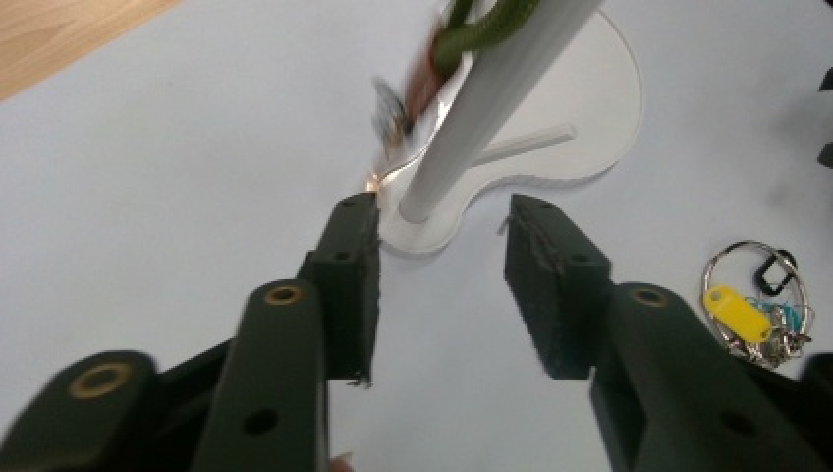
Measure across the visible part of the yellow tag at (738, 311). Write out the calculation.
Physical size ~ 2.2 cm
Edge pixels: (727, 327), (746, 302)
Apparent size = sqrt((746 - 727)**2 + (327 - 302)**2) = 31 px
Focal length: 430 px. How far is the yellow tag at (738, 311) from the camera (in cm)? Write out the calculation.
Depth = focal length * physical size / apparent size = 430 * 2.2 / 31 = 30.5 cm
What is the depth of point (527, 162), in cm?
28.3
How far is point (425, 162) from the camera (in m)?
0.196
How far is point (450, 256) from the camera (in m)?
0.269
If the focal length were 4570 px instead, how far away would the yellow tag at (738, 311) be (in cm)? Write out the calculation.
Depth = focal length * physical size / apparent size = 4570 * 2.2 / 31 = 324.3 cm
